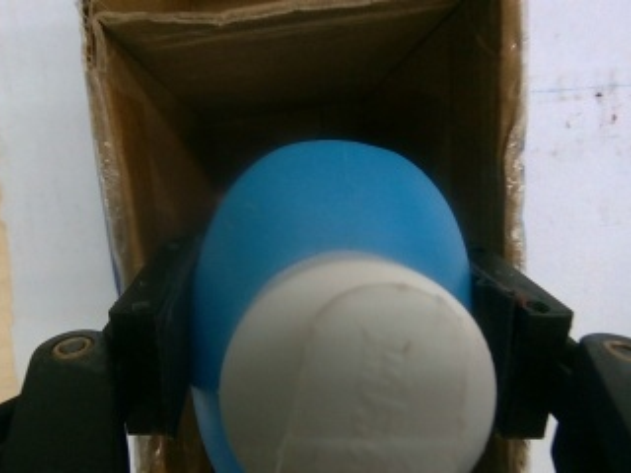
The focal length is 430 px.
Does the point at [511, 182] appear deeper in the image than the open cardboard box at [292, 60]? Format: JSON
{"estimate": false}
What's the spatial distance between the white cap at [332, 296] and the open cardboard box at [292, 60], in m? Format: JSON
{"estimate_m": 0.108}
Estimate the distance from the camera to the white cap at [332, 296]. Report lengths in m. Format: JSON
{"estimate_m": 0.058}
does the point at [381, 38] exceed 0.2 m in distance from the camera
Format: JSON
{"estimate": false}
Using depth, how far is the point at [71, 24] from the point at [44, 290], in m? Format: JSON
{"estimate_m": 0.171}
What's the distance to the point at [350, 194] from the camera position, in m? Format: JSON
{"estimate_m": 0.077}
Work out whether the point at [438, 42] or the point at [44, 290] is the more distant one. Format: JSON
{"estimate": "point at [44, 290]"}
